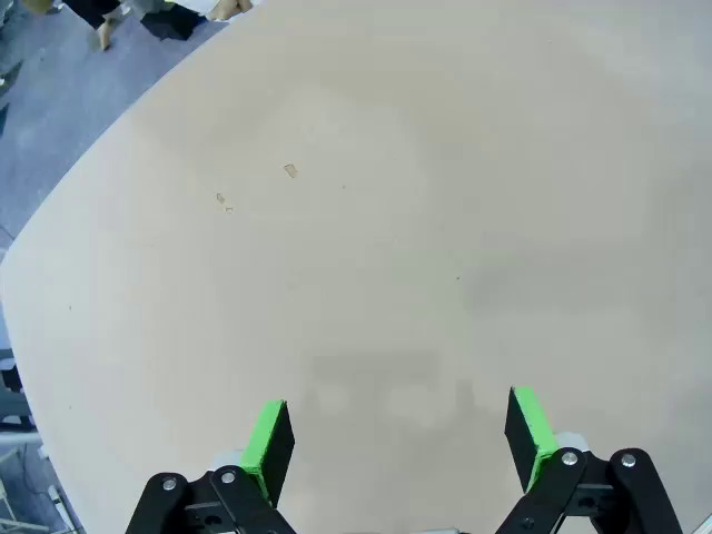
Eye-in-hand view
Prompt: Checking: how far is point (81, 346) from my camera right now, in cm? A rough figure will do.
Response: 30 cm

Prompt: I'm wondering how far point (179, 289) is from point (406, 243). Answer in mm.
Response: 171 mm

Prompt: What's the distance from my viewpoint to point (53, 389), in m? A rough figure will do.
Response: 0.31 m

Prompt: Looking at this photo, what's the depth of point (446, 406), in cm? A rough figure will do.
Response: 23 cm

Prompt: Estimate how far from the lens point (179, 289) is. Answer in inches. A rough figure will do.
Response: 11 in

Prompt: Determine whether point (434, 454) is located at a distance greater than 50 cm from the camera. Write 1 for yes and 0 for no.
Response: 0

